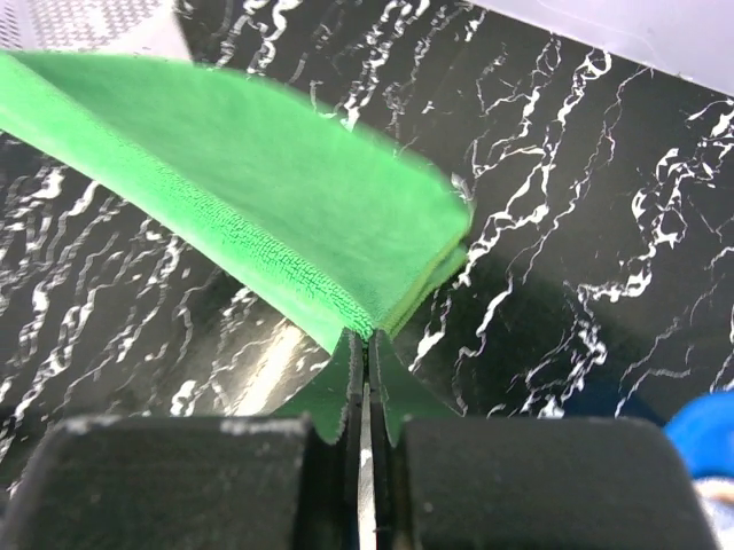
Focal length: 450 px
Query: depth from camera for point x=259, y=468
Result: 3.2 centimetres
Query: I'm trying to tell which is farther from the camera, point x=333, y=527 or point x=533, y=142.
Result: point x=533, y=142
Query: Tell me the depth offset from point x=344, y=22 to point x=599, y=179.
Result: -8.6 centimetres
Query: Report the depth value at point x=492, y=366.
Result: 40.7 centimetres
